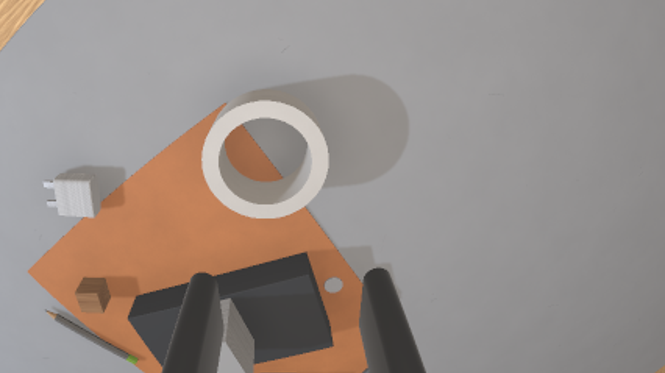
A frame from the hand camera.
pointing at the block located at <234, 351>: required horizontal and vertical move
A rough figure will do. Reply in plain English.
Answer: 50 millimetres left and 201 millimetres down should do it.
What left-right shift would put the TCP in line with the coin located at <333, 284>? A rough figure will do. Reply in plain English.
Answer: 51 millimetres right, approximately.
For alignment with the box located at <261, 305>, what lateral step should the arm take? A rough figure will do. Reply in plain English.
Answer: My estimate is 27 millimetres left.
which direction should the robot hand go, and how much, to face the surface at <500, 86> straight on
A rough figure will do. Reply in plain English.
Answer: Slide 207 millimetres right and 34 millimetres up.
